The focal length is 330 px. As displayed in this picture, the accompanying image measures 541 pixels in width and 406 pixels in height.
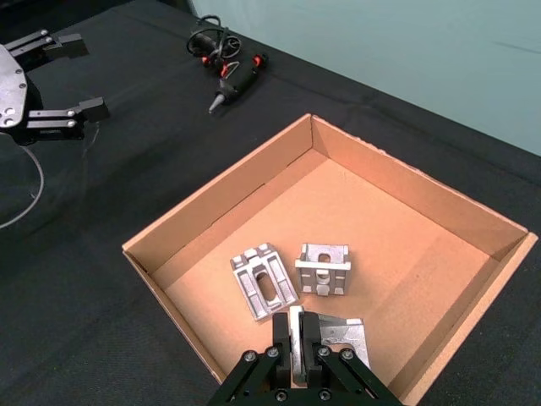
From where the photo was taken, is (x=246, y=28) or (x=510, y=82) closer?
(x=510, y=82)

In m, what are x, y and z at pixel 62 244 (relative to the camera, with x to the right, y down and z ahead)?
(-0.189, 0.038, 0.302)

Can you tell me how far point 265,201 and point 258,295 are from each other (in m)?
0.10

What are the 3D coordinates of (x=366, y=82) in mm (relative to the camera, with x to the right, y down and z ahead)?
(216, -272, 743)

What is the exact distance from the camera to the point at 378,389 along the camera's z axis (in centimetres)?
11.4

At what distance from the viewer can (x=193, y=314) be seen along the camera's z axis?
24.6 cm

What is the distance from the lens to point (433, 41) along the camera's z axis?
57.3cm

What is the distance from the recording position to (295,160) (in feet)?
1.08

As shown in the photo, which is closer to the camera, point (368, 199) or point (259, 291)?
point (259, 291)

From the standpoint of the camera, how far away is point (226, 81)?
39.7cm

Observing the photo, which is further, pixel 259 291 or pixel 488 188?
pixel 488 188

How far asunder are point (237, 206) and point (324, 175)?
8.7 centimetres

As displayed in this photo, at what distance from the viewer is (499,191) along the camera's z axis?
0.920 ft

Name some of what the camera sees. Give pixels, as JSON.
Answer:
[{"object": "angle iron", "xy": [329, 332]}]

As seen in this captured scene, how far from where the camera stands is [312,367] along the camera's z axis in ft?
0.43

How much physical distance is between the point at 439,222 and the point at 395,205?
0.04 meters

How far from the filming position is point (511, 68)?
50.8cm

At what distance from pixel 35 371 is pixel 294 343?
0.681 ft
